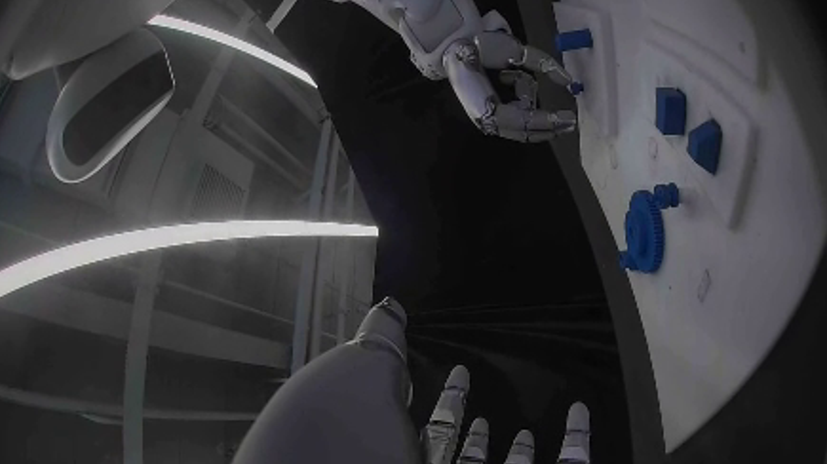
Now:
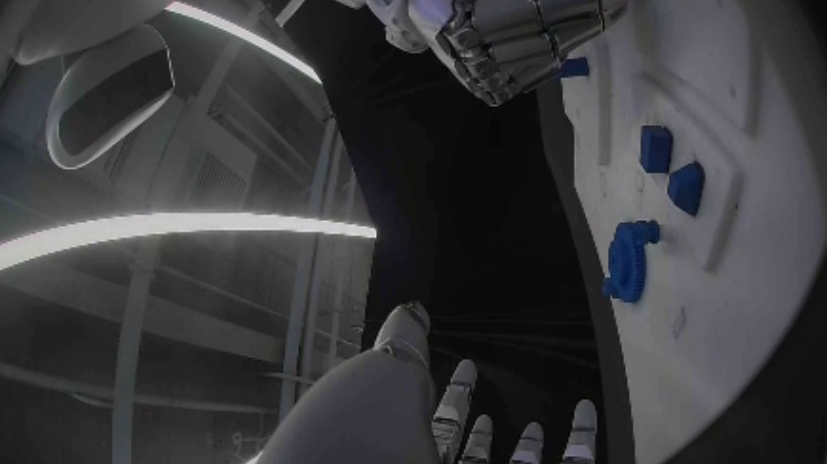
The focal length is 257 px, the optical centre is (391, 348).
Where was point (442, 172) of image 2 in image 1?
[441, 163]
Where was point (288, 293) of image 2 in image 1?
[292, 298]
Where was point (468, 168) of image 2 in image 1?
[468, 157]
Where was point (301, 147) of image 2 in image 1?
[298, 151]
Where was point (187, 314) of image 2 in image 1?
[192, 326]
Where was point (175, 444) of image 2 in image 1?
[186, 456]
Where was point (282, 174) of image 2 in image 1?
[280, 179]
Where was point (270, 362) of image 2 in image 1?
[278, 368]
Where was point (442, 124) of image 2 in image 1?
[439, 115]
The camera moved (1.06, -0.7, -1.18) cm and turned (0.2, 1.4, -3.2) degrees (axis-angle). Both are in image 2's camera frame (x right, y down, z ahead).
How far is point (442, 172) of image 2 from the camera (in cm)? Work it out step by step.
In image 1: (441, 163)
Lens distortion: too large to triangulate
Estimated depth ≈ 108.2 cm
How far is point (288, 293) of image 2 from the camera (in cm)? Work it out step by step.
In image 1: (292, 298)
Lens distortion: too large to triangulate
Estimated depth ≈ 222.1 cm
